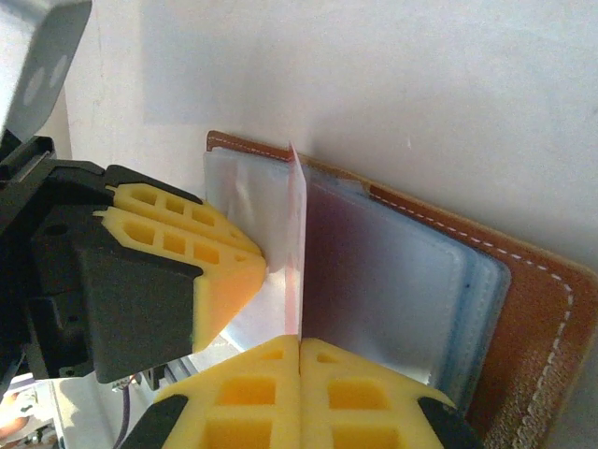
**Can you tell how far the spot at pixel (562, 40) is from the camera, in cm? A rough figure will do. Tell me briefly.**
7 cm or so.

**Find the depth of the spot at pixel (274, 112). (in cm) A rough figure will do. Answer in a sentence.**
The camera is 14 cm from the spot at pixel (274, 112).

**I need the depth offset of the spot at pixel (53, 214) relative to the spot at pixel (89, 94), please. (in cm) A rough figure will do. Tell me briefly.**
Around -27 cm, I think.

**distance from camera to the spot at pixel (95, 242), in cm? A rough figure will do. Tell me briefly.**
11 cm.

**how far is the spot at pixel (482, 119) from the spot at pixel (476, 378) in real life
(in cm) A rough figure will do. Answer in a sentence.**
They're about 6 cm apart.

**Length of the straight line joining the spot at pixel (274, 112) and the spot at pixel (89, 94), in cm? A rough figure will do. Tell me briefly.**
Around 34 cm, point to point.

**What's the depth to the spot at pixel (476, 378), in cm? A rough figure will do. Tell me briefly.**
Looks like 9 cm.

